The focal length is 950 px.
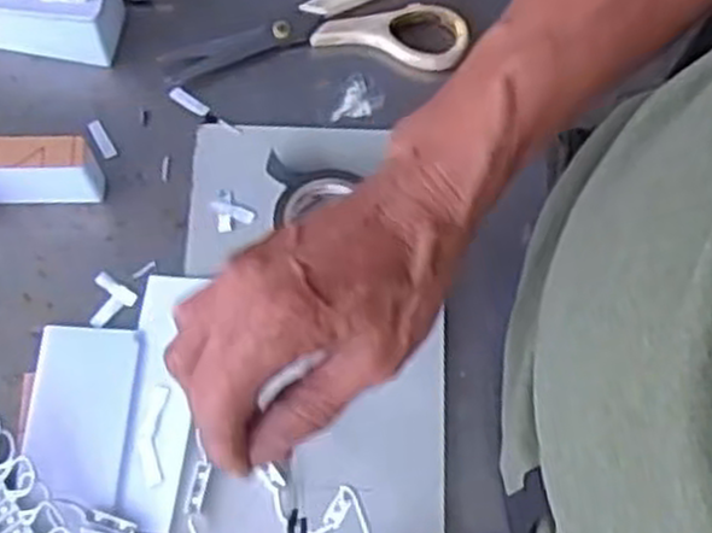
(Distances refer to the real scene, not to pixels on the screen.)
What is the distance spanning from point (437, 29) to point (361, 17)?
45 mm

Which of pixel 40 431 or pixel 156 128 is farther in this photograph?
pixel 156 128

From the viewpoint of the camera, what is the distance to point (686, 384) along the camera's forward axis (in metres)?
0.26

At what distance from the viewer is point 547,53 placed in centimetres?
35.9

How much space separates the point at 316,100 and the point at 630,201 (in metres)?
0.27

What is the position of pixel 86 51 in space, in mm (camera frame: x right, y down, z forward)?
(-157, -125, 558)

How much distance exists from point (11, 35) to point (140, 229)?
0.479ft

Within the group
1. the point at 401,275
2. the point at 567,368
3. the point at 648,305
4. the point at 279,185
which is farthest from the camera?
the point at 279,185

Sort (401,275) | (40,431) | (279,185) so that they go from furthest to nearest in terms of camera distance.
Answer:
(279,185) → (40,431) → (401,275)

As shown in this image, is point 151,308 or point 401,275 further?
point 151,308

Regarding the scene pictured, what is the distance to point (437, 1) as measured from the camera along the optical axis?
1.922 feet

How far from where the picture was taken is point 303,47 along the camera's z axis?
0.57 meters

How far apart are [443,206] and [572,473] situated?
0.363ft

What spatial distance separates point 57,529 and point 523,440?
0.736 feet

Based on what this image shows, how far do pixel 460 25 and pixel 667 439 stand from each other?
354 millimetres

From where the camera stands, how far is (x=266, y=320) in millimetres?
336

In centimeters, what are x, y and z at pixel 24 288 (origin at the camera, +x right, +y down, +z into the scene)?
(-17.8, 1.2, 50.8)

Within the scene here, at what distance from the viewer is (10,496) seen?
1.494 ft

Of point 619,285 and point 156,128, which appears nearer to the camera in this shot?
point 619,285

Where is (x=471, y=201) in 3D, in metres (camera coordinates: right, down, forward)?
(0.044, -0.025, 0.363)

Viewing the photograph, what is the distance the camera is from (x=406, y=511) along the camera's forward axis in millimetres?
460

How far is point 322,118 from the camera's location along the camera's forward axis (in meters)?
0.55

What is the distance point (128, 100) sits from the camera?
0.55m
